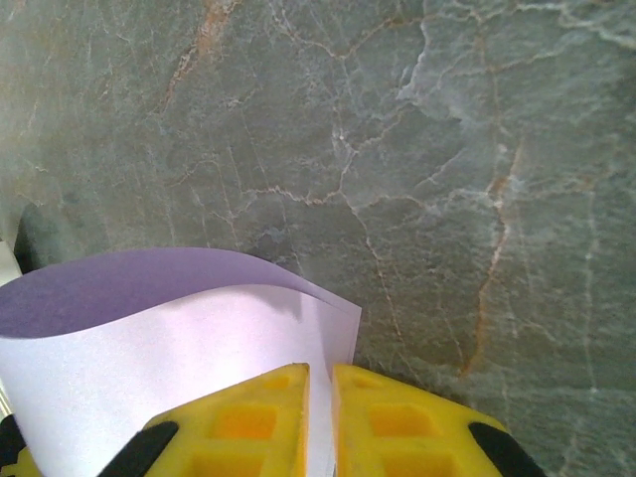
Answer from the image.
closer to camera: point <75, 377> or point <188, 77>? point <75, 377>
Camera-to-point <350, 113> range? about 8 cm
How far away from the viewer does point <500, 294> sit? about 7 cm
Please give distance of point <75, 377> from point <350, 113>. about 8 cm
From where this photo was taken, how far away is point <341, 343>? about 9 cm
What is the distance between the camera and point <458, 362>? about 7 cm
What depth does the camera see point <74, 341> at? about 8 cm
